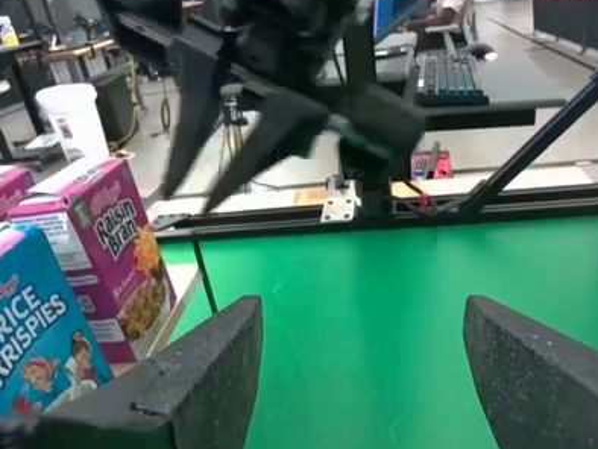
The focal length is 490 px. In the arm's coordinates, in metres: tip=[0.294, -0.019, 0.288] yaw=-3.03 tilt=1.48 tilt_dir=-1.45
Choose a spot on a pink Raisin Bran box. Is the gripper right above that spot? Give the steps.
Pink Raisin Bran box: pixel (84, 205)
Going straight down, the gripper lands: below the picture
Gap right in the picture ≈ -0.153 m
Gap up in the picture ≈ 0.172 m
Picture right, in the arm's axes = (cos(yaw), sin(yaw)) = (cos(-3.03), sin(-3.03)) = (-0.994, -0.111)
Picture up, in the arm's axes = (-sin(yaw), cos(yaw)) = (0.111, -0.994)
Move = gap right × picture right + gap up × picture up = -0.153 × (-0.994, -0.111) + 0.172 × (0.111, -0.994) = (0.171, -0.154) m
Goal = tip + move = (0.294, -0.019) + (0.171, -0.154) = (0.465, -0.173) m
Distance to move = √(0.171² + (-0.154)²) = 0.230 m
Lined up (within 0.02 m)? 0.230 ≥ 0.02, so no
